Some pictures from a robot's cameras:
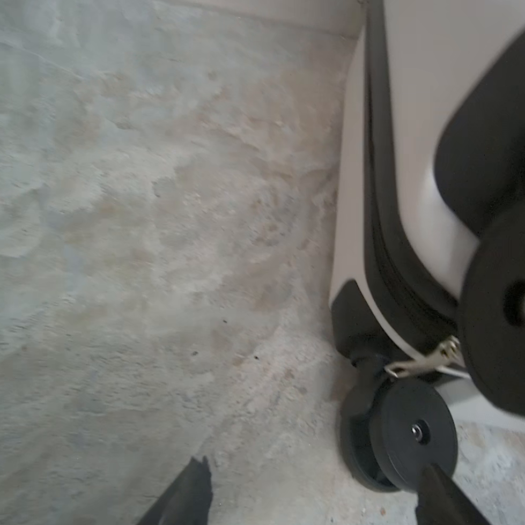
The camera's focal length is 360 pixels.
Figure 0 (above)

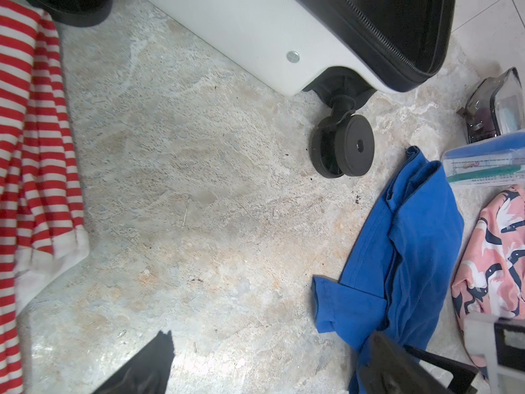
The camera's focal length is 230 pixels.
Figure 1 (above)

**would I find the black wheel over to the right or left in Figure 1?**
right

